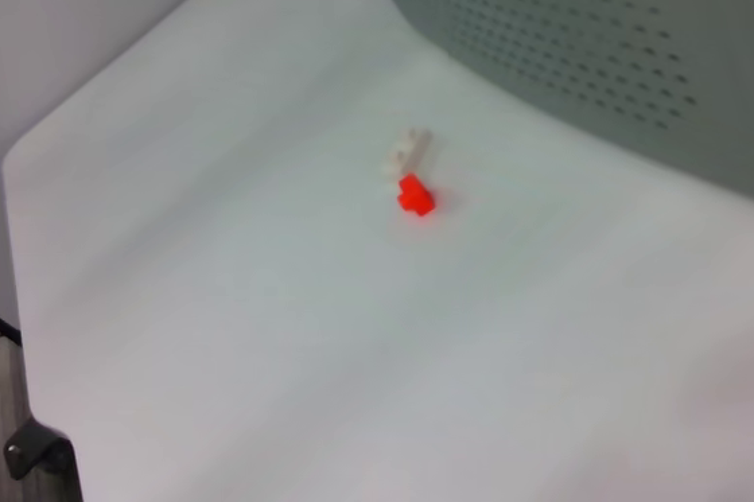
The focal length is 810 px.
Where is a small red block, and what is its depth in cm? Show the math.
Location: (414, 194)
Edges: (400, 181), (427, 213)
Apparent span = sqrt((427 - 400)^2 + (213 - 181)^2) = 42 px
Actual span ≈ 2.1 cm
Distance from the camera = focal length * actual span / apparent span = 810 * 2.1 / 42 = 40.5 cm
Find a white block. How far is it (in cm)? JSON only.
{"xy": [411, 146], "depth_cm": 44.1}
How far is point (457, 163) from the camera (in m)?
0.424
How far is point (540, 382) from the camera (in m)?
0.315
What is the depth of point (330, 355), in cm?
38.3
